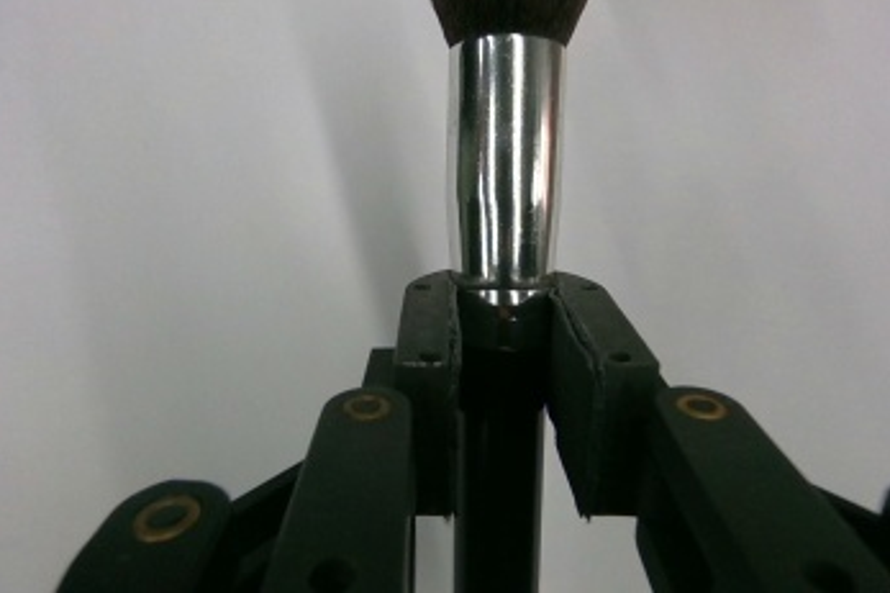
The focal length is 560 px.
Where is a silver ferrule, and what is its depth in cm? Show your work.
Location: (503, 65)
Endpoints: (497, 290), (508, 34)
Apparent size = sqrt((508 - 497)^2 + (290 - 34)^2) = 256 px
Real size ≈ 3.8 cm
Distance = focal length * real size / apparent size = 560 * 3.8 / 256 = 8.3 cm
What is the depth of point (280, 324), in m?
0.164
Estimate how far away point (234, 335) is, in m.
0.161
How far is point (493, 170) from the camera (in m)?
0.086
